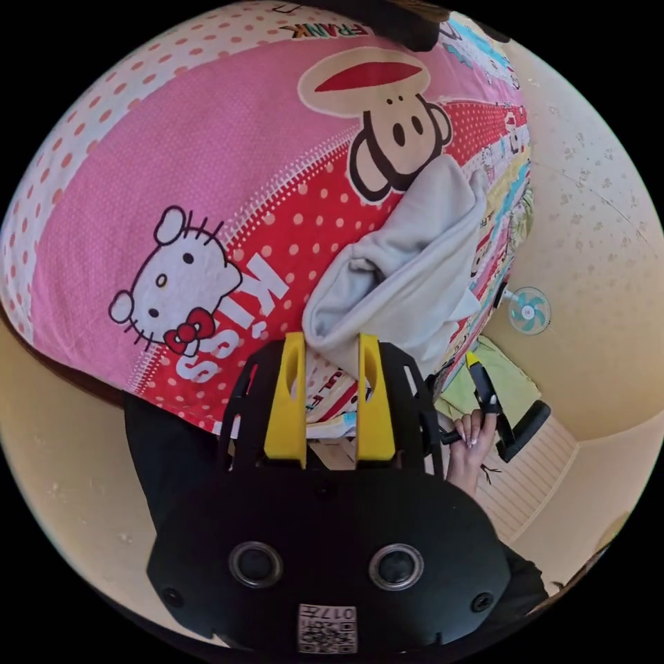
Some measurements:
Looking at pixel x=201, y=422 and pixel x=178, y=324, what sits nearer the lens is pixel x=178, y=324.
In camera coordinates, pixel x=369, y=225 has a depth of 0.148 meters.
Looking through the camera, pixel x=193, y=362 is about 0.111 meters away.
